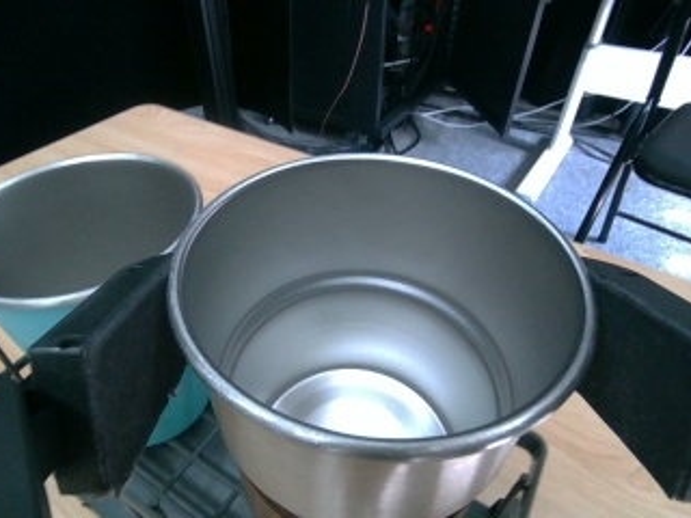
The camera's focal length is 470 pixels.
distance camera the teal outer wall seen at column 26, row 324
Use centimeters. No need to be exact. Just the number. 14
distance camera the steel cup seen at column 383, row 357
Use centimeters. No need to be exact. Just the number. 14
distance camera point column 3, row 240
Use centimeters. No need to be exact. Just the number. 17
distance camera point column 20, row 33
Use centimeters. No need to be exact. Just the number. 106
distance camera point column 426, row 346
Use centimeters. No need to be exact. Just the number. 13
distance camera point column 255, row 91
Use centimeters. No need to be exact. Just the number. 150
